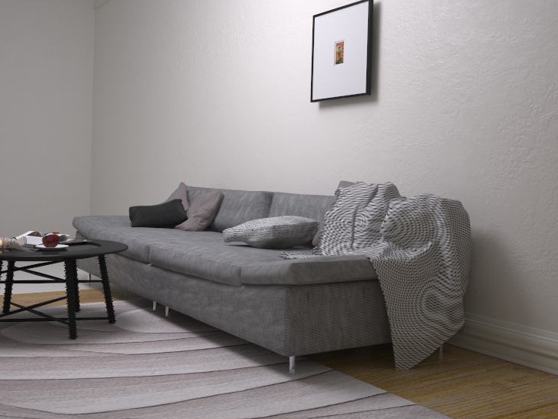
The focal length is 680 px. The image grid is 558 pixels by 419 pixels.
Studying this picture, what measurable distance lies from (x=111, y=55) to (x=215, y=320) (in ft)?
18.0

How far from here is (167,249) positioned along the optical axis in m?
3.81

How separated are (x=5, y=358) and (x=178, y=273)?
1000 millimetres

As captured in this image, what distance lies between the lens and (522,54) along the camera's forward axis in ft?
10.5

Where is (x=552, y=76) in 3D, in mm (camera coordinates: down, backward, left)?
(-598, -3063, -1229)

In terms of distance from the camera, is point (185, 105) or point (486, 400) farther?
point (185, 105)

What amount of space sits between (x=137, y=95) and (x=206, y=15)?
1701 millimetres

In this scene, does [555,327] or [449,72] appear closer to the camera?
[555,327]

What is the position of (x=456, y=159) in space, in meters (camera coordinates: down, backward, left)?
(-0.26, -3.54, -0.92)

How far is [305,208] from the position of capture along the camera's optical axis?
13.4ft

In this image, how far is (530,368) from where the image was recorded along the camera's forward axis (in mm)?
3148

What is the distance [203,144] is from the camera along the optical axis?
5.97 m

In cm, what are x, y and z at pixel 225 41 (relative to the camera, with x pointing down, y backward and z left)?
(-140, -563, 45)

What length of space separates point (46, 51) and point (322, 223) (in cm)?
587

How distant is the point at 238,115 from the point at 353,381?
306 cm

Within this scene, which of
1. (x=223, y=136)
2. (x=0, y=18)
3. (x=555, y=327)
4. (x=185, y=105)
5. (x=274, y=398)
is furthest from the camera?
(x=0, y=18)

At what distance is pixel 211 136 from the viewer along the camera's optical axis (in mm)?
5844

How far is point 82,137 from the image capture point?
853 cm

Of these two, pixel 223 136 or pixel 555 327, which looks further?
pixel 223 136

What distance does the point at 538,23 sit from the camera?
10.2ft

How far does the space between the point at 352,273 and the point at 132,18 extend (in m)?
5.42

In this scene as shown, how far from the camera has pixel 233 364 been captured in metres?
3.02

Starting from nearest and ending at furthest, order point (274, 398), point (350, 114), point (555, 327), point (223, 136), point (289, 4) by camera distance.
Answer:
1. point (274, 398)
2. point (555, 327)
3. point (350, 114)
4. point (289, 4)
5. point (223, 136)
